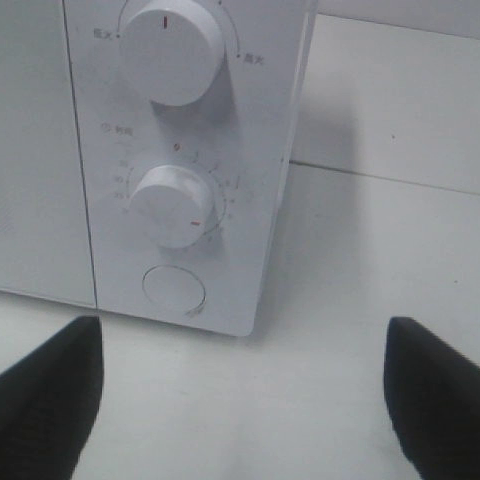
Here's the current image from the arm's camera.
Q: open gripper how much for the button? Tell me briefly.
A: About 34 mm across.
